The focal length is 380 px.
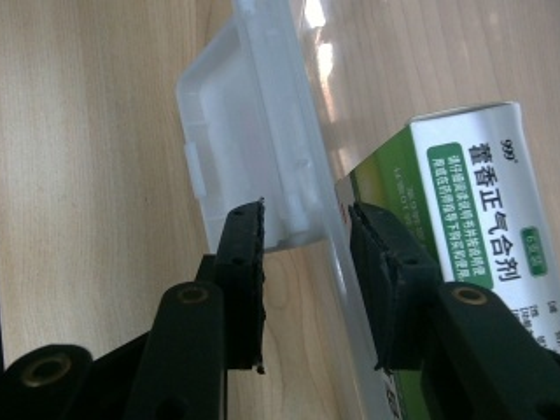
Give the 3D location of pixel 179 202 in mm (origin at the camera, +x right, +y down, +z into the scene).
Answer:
(-50, -4, 187)

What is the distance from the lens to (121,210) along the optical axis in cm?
18.6

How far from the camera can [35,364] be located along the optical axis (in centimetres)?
5.7

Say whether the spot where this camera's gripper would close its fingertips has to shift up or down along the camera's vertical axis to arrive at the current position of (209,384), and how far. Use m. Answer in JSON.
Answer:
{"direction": "down", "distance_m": 0.017}

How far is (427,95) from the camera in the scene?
0.645ft

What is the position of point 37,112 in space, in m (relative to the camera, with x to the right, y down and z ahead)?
(-0.123, -0.049, 0.190)

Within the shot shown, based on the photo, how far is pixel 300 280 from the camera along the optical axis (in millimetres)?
185

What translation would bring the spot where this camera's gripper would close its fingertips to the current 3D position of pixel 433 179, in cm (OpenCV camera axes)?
(3.2, -1.4, -1.5)

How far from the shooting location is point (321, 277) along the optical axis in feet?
0.61

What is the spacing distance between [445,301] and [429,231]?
3.4 centimetres

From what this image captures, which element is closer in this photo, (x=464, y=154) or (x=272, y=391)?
(x=464, y=154)

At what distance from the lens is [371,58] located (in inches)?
7.78

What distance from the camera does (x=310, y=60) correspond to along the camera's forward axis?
197 millimetres

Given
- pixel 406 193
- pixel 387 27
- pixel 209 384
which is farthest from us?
pixel 387 27

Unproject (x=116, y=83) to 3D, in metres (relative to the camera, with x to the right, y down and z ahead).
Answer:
(-0.084, -0.065, 0.193)

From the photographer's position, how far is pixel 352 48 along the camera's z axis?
19.8cm

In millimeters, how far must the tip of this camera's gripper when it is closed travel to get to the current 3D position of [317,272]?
78

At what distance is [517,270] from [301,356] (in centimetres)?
11.3

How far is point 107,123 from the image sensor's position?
19.0cm

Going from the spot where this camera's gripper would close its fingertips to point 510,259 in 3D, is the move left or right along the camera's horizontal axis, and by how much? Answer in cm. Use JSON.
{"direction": "right", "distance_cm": 5.0}

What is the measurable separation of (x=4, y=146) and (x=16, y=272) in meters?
0.06

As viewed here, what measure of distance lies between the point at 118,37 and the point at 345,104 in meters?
0.12

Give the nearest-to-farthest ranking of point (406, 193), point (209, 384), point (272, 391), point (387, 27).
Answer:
point (209, 384) < point (406, 193) < point (272, 391) < point (387, 27)

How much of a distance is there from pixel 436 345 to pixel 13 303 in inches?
7.60

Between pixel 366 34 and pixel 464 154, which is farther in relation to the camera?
pixel 366 34

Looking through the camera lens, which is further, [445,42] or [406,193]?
[445,42]
